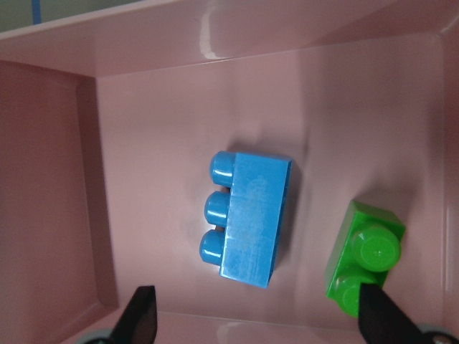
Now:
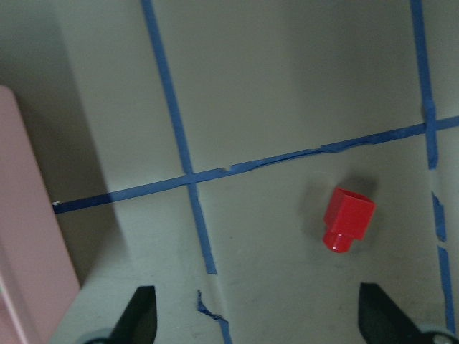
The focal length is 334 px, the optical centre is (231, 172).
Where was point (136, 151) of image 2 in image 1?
out of view
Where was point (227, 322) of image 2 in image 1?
out of view
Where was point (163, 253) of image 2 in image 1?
out of view
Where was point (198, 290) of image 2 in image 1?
out of view
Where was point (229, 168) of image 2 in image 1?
out of view
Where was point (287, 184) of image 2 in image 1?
out of view
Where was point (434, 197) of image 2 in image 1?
out of view
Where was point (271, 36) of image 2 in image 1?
out of view
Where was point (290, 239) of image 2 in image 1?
out of view
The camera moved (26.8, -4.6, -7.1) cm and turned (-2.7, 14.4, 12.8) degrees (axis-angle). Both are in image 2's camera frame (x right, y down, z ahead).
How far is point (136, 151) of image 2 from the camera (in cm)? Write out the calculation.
Same point in image 1: out of view, so can't triangulate
Depth: about 32.5 cm
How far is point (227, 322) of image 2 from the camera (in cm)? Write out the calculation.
Same point in image 1: out of view, so can't triangulate
Depth: about 36.1 cm
